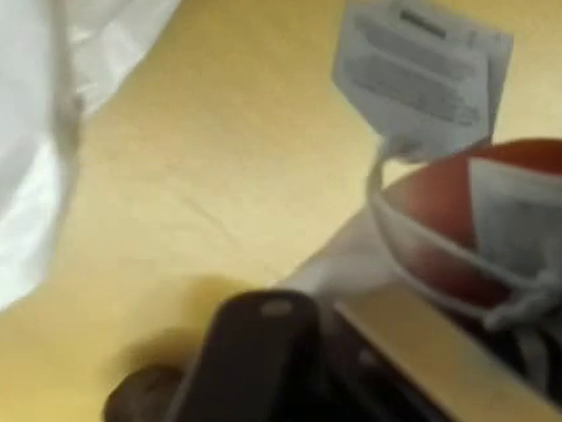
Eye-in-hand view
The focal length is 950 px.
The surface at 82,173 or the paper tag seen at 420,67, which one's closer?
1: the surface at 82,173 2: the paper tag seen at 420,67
2
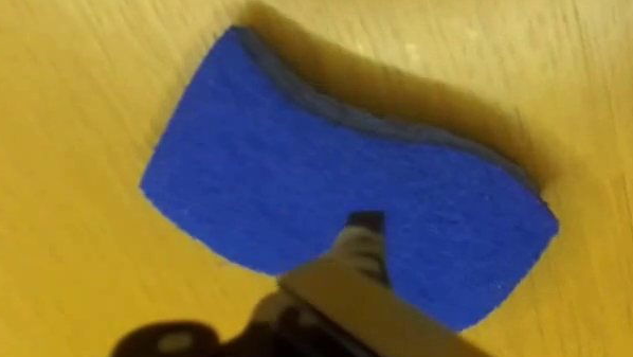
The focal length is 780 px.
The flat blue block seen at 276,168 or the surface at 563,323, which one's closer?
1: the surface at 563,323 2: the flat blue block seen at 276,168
2
